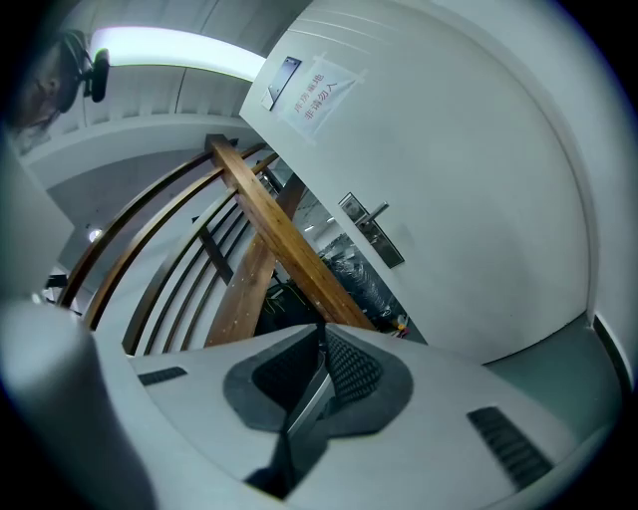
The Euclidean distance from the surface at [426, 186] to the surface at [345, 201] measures 298 millimeters.
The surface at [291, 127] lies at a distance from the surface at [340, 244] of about 1020 millimeters.
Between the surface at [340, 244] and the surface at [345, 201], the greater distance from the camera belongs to the surface at [340, 244].
